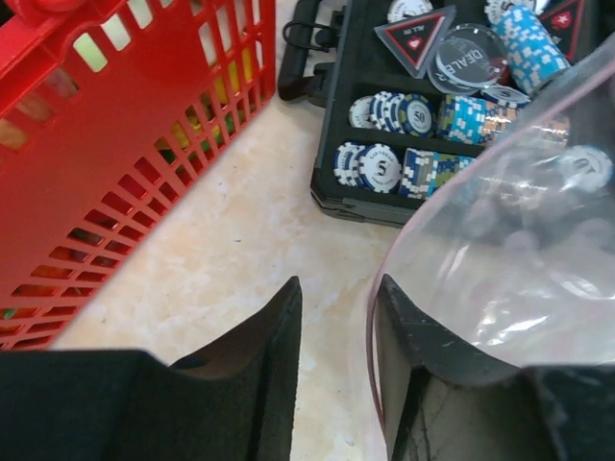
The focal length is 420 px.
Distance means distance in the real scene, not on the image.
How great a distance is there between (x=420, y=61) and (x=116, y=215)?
0.879ft

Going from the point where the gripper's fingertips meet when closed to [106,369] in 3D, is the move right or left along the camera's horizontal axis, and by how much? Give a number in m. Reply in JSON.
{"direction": "left", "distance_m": 0.028}

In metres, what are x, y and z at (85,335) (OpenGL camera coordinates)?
(-0.185, -0.088, -0.361)

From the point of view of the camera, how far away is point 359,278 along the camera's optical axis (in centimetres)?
35.8

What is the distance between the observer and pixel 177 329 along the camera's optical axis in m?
0.358

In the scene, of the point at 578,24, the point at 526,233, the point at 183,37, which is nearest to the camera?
the point at 183,37

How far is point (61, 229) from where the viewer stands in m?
0.257

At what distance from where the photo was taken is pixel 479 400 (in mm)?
43

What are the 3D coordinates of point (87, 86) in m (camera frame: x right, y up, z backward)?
(-0.100, 0.066, -0.197)

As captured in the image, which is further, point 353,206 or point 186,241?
point 186,241

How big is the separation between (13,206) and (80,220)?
54mm

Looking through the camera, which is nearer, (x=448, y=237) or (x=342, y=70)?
(x=448, y=237)

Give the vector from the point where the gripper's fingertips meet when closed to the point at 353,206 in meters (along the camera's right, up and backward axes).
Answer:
(0.024, 0.038, -0.175)

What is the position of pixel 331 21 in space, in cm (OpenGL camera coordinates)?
(2.3, 19.9, -39.3)

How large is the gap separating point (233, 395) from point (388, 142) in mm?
307

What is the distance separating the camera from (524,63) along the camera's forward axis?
1.053 ft

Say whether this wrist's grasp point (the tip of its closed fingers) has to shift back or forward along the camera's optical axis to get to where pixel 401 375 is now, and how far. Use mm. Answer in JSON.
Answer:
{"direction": "back", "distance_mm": 73}

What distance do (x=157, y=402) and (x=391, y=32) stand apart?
0.387 meters

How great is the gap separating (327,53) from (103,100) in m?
0.234

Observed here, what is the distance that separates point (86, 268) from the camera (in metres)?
0.313

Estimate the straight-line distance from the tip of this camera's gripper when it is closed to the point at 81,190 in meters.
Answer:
0.178

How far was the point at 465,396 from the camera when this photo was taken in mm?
47

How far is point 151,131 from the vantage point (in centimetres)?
26.4

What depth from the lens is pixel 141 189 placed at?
0.307 metres

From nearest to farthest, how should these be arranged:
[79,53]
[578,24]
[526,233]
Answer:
[79,53]
[526,233]
[578,24]

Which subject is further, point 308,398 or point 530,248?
point 308,398

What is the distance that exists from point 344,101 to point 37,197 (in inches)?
8.92
